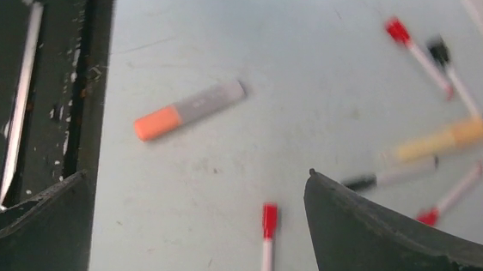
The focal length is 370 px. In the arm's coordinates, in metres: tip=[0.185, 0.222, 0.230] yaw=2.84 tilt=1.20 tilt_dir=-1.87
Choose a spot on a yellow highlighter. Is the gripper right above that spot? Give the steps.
Yellow highlighter: at (462, 134)
Where the gripper would land: (197, 223)
Gap right in the picture ≈ 0.271 m
Gap up in the picture ≈ 0.088 m
Picture right, in the arm's axes = (cos(yaw), sin(yaw)) = (cos(2.84), sin(2.84)) = (-0.955, 0.297)
Picture up, in the arm's axes = (-sin(yaw), cos(yaw)) = (-0.297, -0.955)
Move = gap right × picture right + gap up × picture up = 0.271 × (-0.955, 0.297) + 0.088 × (-0.297, -0.955) = (-0.285, -0.004) m
New position = tip + move = (0.185, 0.222) + (-0.285, -0.004) = (-0.100, 0.218) m
Distance to move = √((-0.285)² + (-0.004)²) = 0.285 m
Lined up (within 0.02 m)? 0.285 ≥ 0.02, so no
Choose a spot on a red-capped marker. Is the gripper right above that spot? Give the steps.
Red-capped marker: at (270, 207)
Where the gripper would land: (197, 223)
Gap right in the picture ≈ 0.069 m
Gap up in the picture ≈ 0.015 m
Picture right, in the arm's axes = (cos(yaw), sin(yaw)) = (cos(2.84), sin(2.84)) = (-0.955, 0.297)
Picture up, in the arm's axes = (-sin(yaw), cos(yaw)) = (-0.297, -0.955)
Move = gap right × picture right + gap up × picture up = 0.069 × (-0.955, 0.297) + 0.015 × (-0.297, -0.955) = (-0.070, 0.006) m
New position = tip + move = (0.185, 0.222) + (-0.070, 0.006) = (0.115, 0.228) m
Distance to move = √((-0.070)² + 0.006²) = 0.070 m
Lined up (within 0.02 m)? 0.070 ≥ 0.02, so no
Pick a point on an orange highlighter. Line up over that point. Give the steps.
Orange highlighter: at (215, 99)
Where the gripper would land: (197, 223)
Gap right in the picture ≈ 0.017 m
Gap up in the picture ≈ 0.126 m
Picture right, in the arm's axes = (cos(yaw), sin(yaw)) = (cos(2.84), sin(2.84)) = (-0.955, 0.297)
Picture up, in the arm's axes = (-sin(yaw), cos(yaw)) = (-0.297, -0.955)
Move = gap right × picture right + gap up × picture up = 0.017 × (-0.955, 0.297) + 0.126 × (-0.297, -0.955) = (-0.054, -0.115) m
New position = tip + move = (0.185, 0.222) + (-0.054, -0.115) = (0.131, 0.107) m
Distance to move = √((-0.054)² + (-0.115)²) = 0.127 m
Lined up before the move (within 0.02 m)? 0.127 ≥ 0.02, so no
